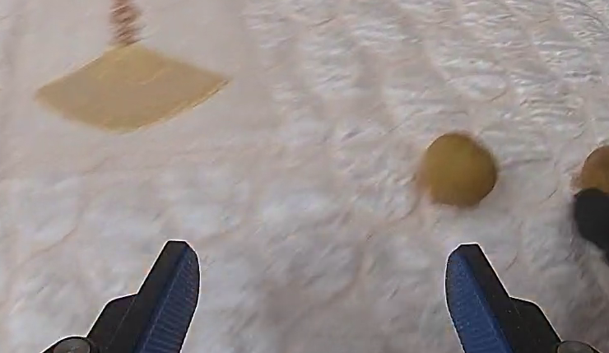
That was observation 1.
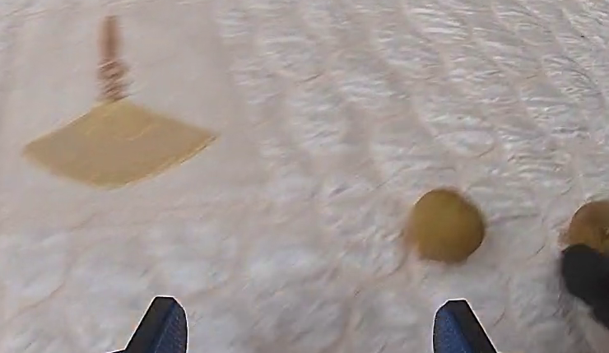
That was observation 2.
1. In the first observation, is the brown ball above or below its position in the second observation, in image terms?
Above.
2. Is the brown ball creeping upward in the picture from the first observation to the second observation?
No.
